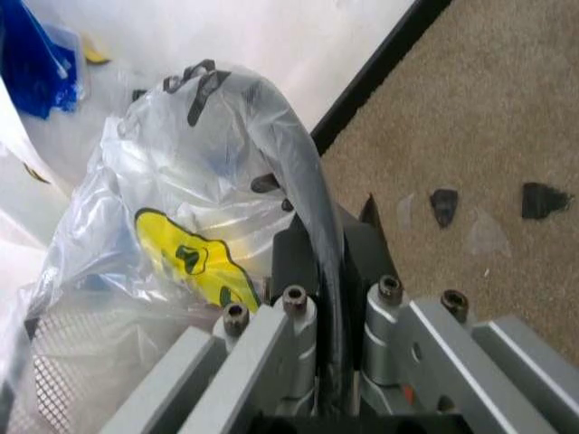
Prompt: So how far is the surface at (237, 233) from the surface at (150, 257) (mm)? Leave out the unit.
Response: 61

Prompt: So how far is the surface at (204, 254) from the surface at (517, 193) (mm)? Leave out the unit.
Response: 400

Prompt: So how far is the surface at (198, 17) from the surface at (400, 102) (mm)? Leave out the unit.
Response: 334

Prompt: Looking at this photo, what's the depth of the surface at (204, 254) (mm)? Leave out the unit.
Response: 153

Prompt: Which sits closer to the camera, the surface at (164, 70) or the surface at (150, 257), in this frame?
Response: surface at (150, 257)

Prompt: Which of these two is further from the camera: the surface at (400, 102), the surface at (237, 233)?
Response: surface at (400, 102)

